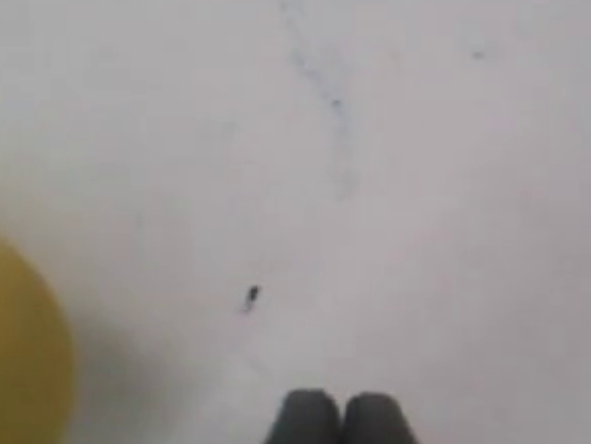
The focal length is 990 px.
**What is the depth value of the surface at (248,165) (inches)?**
8.3

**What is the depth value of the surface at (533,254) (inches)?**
8.8

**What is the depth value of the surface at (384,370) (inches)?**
8.7

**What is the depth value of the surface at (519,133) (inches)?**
8.6

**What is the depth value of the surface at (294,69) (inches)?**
8.2

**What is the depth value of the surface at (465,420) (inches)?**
8.9

